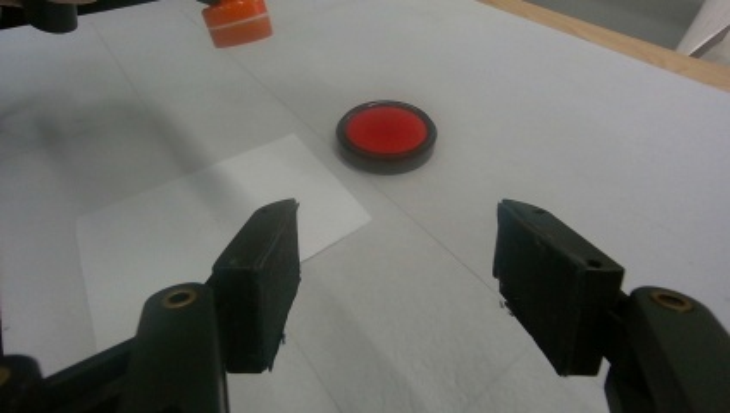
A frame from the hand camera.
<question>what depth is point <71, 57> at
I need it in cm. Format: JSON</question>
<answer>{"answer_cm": 35.8}</answer>
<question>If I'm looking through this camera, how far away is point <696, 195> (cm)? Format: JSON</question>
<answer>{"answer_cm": 22.8}</answer>
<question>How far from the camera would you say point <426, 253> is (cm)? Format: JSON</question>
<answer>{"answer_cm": 20.2}</answer>
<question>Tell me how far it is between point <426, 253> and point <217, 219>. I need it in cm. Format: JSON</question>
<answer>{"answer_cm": 12.2}</answer>
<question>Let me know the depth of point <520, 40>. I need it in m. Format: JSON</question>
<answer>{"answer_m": 0.376}</answer>
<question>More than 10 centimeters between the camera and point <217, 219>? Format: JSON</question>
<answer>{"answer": true}</answer>
